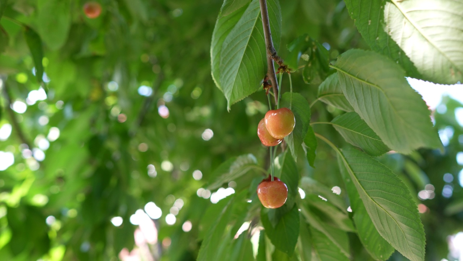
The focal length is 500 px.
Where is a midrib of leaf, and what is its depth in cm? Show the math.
Position in the image: (359, 183)
Edge pixels: (316, 133), (412, 252)
Apparent size = √((412 − 316)² + (252 − 133)²) = 153 px
True size ≈ 11.1 cm
Distance from the camera = focal length × true size ÷ apparent size = 500 × 11.1 ÷ 153 = 36.3 cm
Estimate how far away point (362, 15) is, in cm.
31.9
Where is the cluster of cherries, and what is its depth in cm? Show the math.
Position in the image: (272, 138)
Edge pixels: (270, 208), (279, 108)
Apparent size = √((279 − 270)² + (208 − 108)²) = 100 px
True size ≈ 7.2 cm
Distance from the camera = focal length × true size ÷ apparent size = 500 × 7.2 ÷ 100 = 36.0 cm
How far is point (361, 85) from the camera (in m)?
0.30
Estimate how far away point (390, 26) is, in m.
0.31
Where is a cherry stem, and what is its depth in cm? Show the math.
Position in the image: (290, 91)
Edge pixels: (289, 73), (291, 108)
Apparent size = √((291 − 289)² + (108 − 73)²) = 35 px
True size ≈ 2.4 cm
Distance from the camera = focal length × true size ÷ apparent size = 500 × 2.4 ÷ 35 = 34.3 cm
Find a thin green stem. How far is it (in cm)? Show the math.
Position in the image: (279, 91)
Edge pixels: (277, 108), (281, 72)
Apparent size = √((281 − 277)² + (108 − 72)²) = 36 px
True size ≈ 2.5 cm
Distance from the camera = focal length × true size ÷ apparent size = 500 × 2.5 ÷ 36 = 34.7 cm
